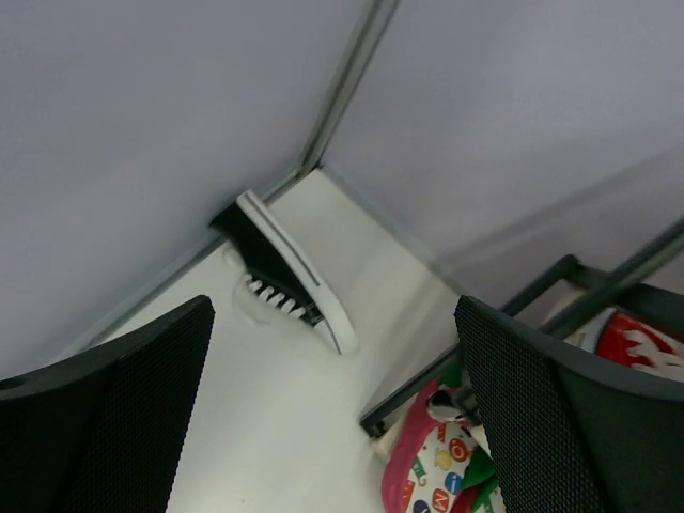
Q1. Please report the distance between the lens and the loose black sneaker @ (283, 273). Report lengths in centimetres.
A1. ~51.6 cm

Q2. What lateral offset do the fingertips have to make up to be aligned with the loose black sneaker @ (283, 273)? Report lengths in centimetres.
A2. left: 6.7 cm

